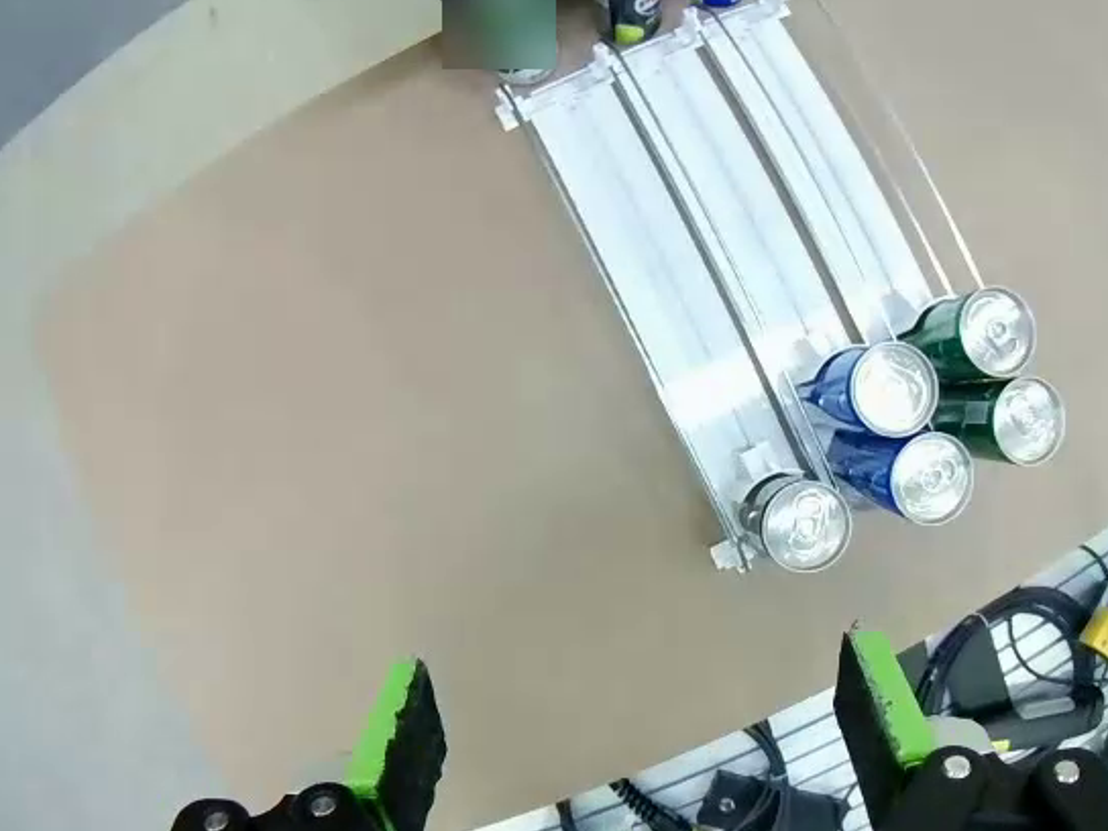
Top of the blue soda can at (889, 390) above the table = 14.4 centimeters
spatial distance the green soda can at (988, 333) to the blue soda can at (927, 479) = 9.2 centimeters
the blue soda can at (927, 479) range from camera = 37.8 centimeters
